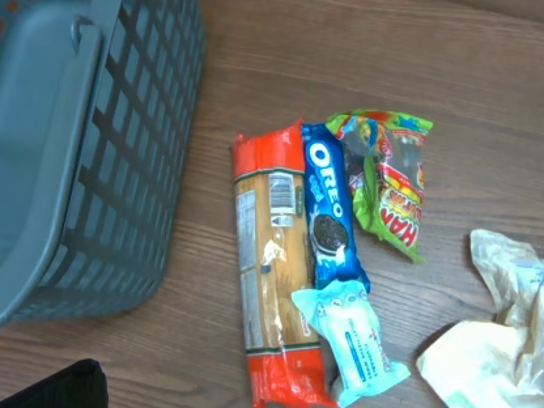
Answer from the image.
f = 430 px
left/right distance from the fingertips to the light blue packet at (336, 307)
Report lengths in cm.
Right: 1.2 centimeters
Left or right of the gripper: the green candy bag at (382, 136)?
Right
how much further forward from the jaw tips to the small blue packet at (327, 199)
Report lengths in cm.
34.9 centimeters
What advance is still needed to bring the fingertips level with the green candy bag at (382, 136), in cm?
36.2 centimeters
What left-right shift would put the TCP in line with the small blue packet at (327, 199), in cm?
Right: 0.3 centimeters
